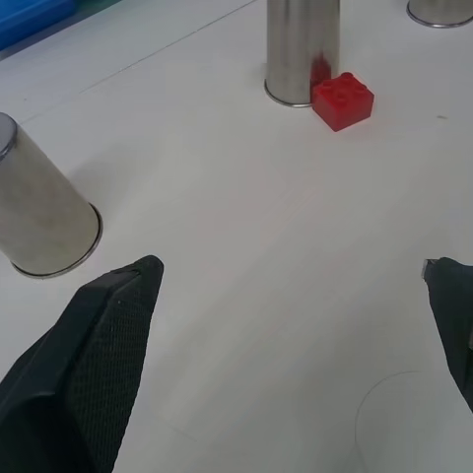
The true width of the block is 3.9 centimeters.
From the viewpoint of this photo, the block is 27.2 centimeters away.
